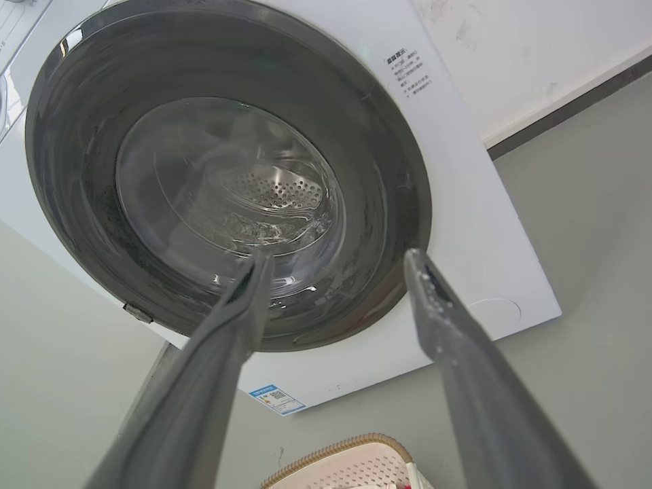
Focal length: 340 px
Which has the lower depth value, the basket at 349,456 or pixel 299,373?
The basket at 349,456 is closer to the camera.

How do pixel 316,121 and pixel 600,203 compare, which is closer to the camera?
Should be pixel 316,121.

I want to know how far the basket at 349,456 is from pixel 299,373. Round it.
approx 20 cm

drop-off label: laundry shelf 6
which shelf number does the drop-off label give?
the label says shelf 6.

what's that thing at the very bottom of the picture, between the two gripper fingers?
it's a pale basket with holes in it and a tan rim.

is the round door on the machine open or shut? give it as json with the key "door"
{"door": "shut"}

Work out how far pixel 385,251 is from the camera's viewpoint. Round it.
42 cm from the camera.

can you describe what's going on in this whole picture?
a gripper with two grey fingers is pointed at the front of a white washing machine with a big round dark-rimmed door. below it, part of a pale basket with holes and a tan rim sits on a plain greyish floor. the view is tilted, so the machine looks slanted.

